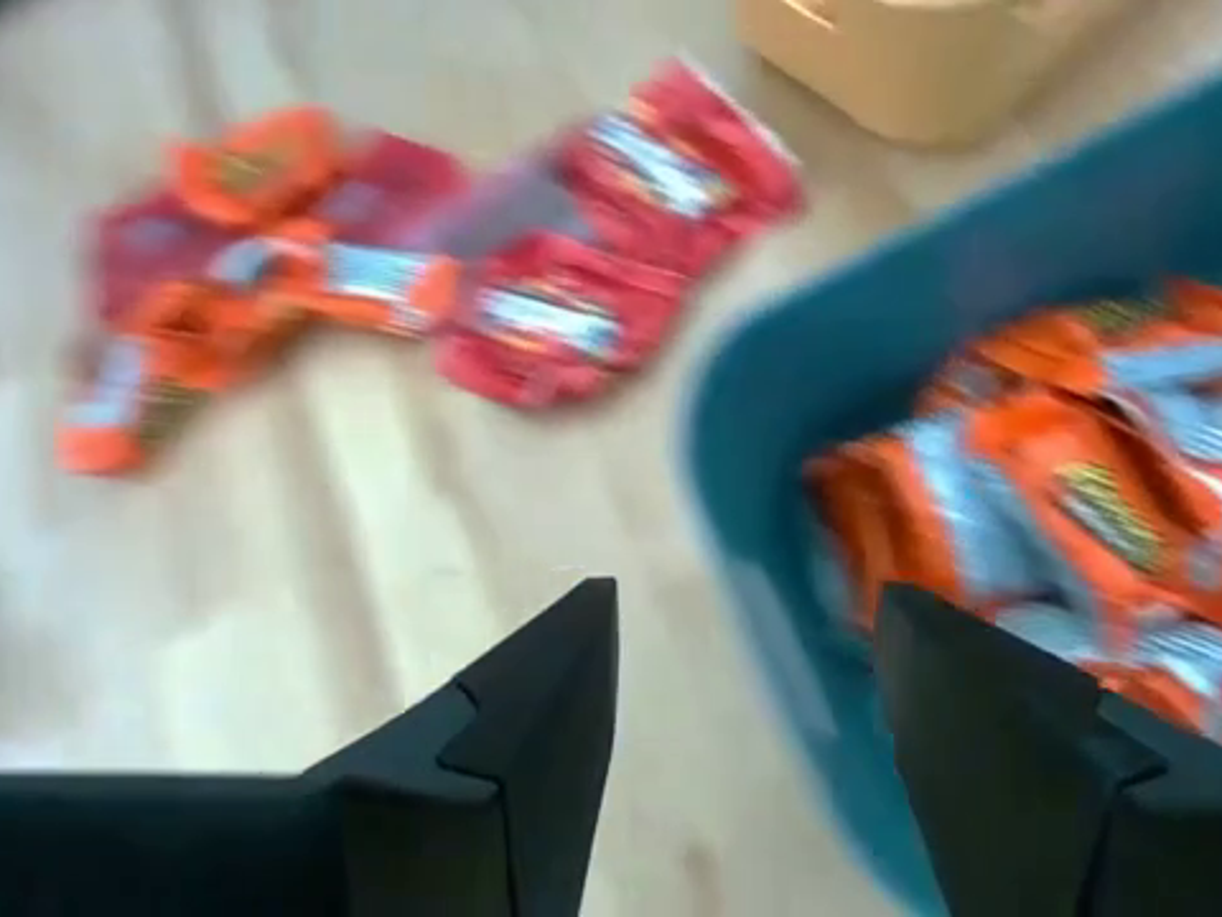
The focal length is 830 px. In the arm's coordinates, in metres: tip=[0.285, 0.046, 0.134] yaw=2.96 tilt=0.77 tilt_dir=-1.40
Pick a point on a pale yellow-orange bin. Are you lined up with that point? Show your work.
Pale yellow-orange bin: pixel (927, 64)
Where the gripper would land if lowered vertically: (846, 674)
Offset right in the image ≈ 0.036 m
Offset up in the image ≈ 0.175 m
Image right, in the arm's axes = (cos(yaw), sin(yaw)) = (cos(2.96), sin(2.96)) = (-0.984, 0.181)
Image up, in the arm's axes = (-sin(yaw), cos(yaw)) = (-0.181, -0.984)
Move = offset right * image right + offset up * image up = 0.036 * (-0.984, 0.181) + 0.175 * (-0.181, -0.984) = (-0.067, -0.166) m
Target = tip + move = (0.285, 0.046) + (-0.067, -0.166) = (0.218, -0.120) m
Distance to move = sqrt((-0.067)^2 + (-0.166)^2) = 0.179 m
Lined up (within 0.02 m)? 0.179 >= 0.02, so no
